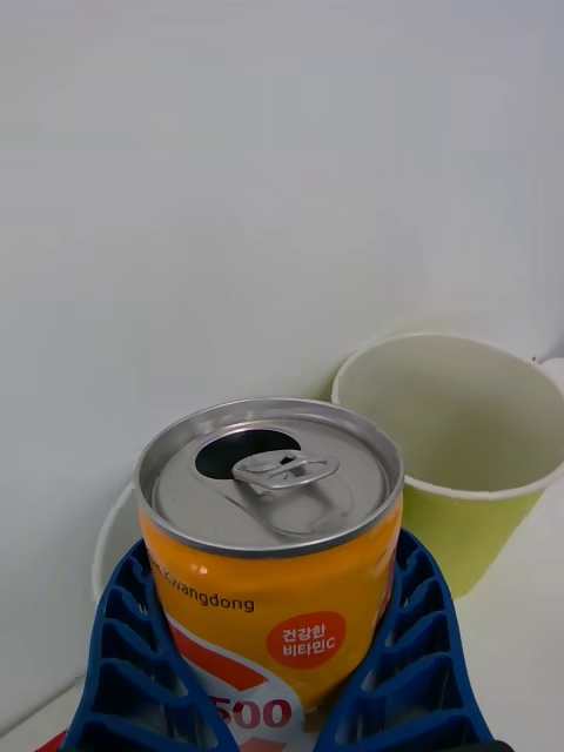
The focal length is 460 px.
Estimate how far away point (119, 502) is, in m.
0.341
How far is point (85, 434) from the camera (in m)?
0.328
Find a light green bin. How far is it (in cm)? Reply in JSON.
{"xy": [464, 457], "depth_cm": 51.0}
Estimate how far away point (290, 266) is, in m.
0.364
